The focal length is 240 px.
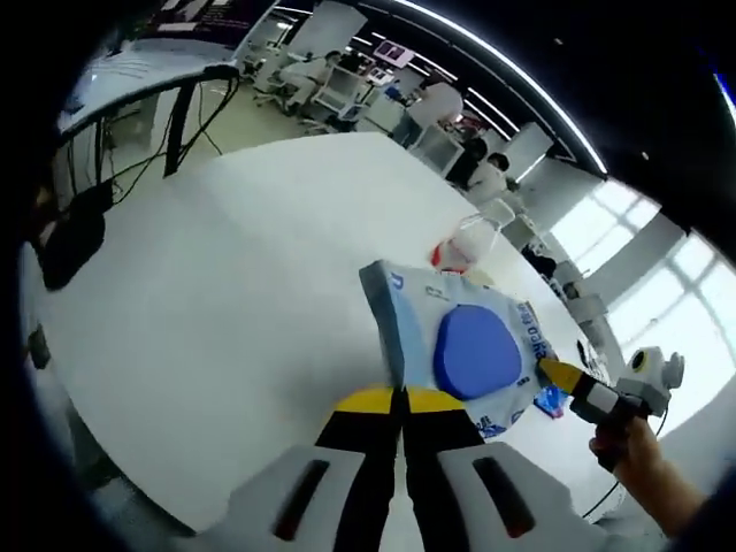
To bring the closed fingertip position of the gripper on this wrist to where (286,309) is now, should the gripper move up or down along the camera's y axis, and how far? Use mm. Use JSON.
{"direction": "up", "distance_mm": 26}

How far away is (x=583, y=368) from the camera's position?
2.566ft

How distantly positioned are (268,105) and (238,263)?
11.795ft

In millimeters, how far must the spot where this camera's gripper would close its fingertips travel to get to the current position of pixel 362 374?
109

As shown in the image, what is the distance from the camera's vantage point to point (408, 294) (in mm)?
148

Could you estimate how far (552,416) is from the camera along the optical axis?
38.5 centimetres

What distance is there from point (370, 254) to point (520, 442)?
37.9cm

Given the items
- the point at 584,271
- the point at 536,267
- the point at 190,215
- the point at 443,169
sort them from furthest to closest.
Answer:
the point at 584,271 → the point at 536,267 → the point at 443,169 → the point at 190,215

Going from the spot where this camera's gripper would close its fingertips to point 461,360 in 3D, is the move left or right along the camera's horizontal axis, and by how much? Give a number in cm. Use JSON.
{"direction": "right", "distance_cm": 4.6}

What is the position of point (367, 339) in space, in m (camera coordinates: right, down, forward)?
(-0.026, 0.059, 0.253)

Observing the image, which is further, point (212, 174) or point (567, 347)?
point (567, 347)

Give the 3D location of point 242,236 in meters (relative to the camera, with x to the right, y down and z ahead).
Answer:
(-0.164, -0.053, 0.227)

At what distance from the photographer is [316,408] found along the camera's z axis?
17.6 centimetres

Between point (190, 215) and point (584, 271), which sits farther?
point (584, 271)

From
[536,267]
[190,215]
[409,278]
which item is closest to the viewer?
[409,278]

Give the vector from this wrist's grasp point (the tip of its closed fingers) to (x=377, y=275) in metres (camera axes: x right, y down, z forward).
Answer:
(-0.006, -0.056, 0.014)

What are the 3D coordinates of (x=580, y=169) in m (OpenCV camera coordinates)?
(4.093, -2.500, 3.675)

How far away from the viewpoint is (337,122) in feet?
7.683

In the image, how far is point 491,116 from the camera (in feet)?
14.691

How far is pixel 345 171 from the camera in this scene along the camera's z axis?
0.463 m

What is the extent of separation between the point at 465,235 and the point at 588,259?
3685 millimetres

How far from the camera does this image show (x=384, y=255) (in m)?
0.363

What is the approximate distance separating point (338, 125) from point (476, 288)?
2.926 metres

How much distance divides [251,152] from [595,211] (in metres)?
4.629

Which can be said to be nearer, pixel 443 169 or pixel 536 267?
pixel 443 169

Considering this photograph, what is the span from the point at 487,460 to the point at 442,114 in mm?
2749

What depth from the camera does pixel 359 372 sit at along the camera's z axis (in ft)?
0.732
